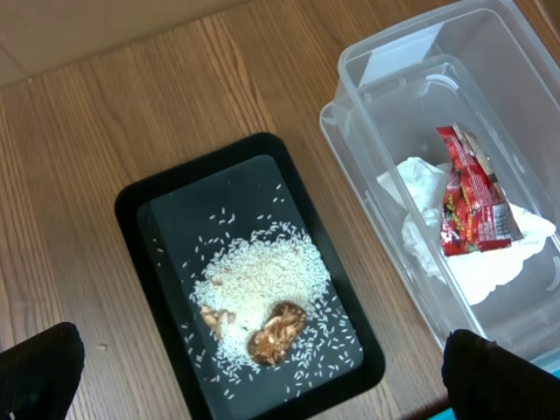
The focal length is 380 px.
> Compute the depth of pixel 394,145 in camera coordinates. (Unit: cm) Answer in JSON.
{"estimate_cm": 44.1}
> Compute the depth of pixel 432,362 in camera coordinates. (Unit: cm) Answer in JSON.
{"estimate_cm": 39.8}
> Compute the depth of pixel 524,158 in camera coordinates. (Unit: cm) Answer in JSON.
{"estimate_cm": 43.7}
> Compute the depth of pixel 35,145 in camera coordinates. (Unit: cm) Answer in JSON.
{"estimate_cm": 42.0}
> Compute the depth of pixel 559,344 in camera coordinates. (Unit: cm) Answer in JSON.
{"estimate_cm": 39.8}
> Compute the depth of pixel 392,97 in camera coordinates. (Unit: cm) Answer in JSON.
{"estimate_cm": 45.3}
